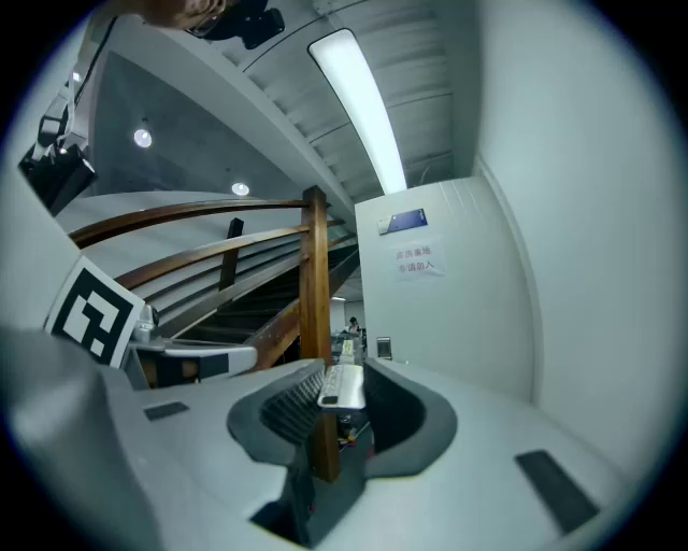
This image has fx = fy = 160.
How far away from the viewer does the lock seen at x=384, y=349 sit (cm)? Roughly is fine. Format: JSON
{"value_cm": 78}

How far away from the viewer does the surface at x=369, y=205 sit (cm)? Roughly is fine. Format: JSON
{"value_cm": 100}

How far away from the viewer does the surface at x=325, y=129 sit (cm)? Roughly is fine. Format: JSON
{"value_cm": 96}

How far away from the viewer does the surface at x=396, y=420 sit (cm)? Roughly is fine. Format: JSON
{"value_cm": 6}

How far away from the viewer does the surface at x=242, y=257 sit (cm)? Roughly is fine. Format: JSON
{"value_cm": 199}

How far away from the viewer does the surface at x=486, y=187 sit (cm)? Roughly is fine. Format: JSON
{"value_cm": 69}

